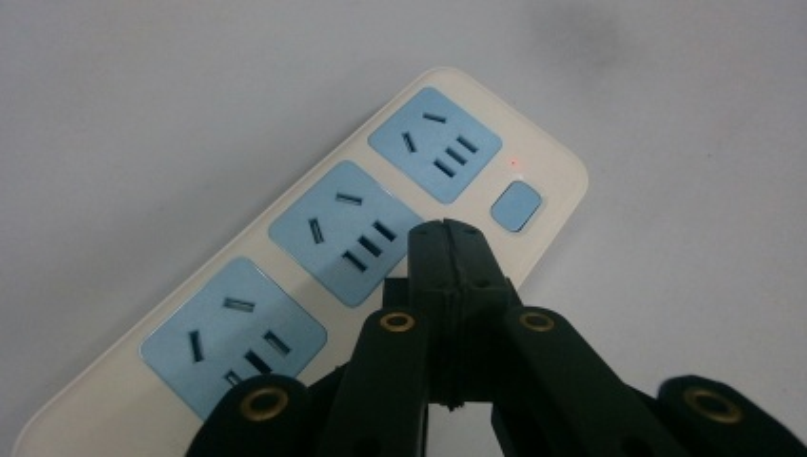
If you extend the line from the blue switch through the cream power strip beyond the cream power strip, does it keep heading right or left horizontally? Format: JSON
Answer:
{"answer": "left"}
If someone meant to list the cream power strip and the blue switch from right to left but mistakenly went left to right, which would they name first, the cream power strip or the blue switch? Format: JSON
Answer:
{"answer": "the cream power strip"}
